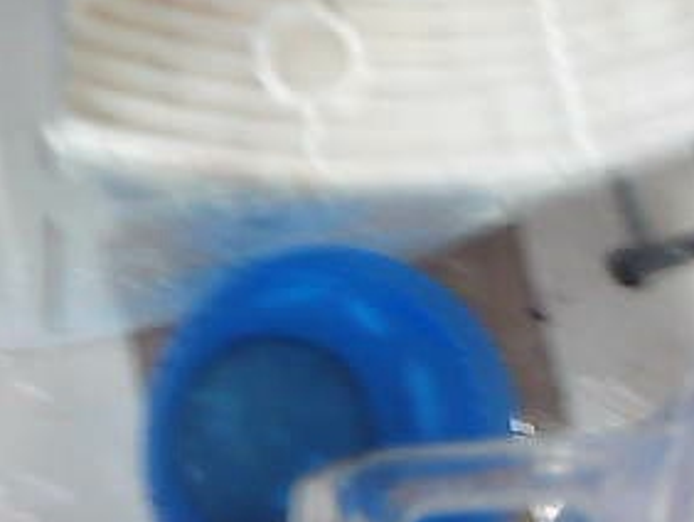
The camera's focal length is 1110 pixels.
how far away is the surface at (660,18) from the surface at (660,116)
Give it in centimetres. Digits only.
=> 2.5
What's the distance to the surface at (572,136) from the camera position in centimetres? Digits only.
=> 26.7
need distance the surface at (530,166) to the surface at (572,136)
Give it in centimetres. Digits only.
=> 1.3
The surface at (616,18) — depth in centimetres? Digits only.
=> 26.9
